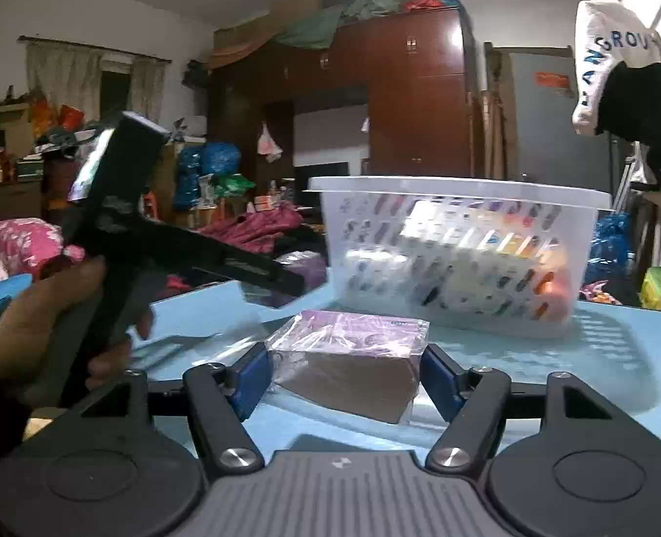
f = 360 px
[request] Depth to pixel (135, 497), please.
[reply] 0.040 m
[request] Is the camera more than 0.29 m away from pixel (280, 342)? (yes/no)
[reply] no
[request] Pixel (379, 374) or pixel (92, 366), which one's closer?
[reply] pixel (379, 374)
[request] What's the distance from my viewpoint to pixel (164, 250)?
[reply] 0.183 m
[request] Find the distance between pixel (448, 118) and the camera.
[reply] 2.313 m
